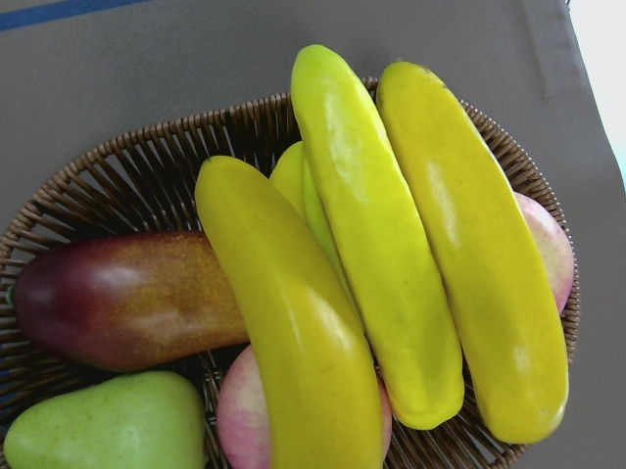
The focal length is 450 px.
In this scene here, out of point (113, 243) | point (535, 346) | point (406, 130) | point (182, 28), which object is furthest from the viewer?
point (182, 28)

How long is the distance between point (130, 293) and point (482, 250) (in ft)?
0.484

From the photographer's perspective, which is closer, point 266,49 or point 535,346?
point 535,346

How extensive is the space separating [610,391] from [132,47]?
377 millimetres

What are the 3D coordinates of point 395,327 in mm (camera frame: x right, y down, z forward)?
(31, 35, 169)

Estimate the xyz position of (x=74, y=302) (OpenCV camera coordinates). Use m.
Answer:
(-0.102, 0.029, 0.195)

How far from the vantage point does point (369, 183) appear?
0.169 meters

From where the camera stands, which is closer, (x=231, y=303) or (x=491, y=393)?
(x=491, y=393)

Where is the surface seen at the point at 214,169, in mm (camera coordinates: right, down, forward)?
(-44, -29, 203)

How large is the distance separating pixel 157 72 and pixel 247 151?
0.079 meters

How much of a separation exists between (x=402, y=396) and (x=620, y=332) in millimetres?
215

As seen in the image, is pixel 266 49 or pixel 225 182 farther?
pixel 266 49

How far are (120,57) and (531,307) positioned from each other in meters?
0.255

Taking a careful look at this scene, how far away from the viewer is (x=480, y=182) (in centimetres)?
16.5

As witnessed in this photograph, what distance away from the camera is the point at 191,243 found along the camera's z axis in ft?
0.726

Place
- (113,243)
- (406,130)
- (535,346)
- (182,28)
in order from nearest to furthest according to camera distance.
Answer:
(535,346), (406,130), (113,243), (182,28)

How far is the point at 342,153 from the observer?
0.172 m

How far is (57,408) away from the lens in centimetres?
19.8

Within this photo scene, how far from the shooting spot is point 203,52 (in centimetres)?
27.3

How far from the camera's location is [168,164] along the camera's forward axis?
242 mm

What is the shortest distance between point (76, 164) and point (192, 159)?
0.056 m

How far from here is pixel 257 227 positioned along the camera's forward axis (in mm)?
179

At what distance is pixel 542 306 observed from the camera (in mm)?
159
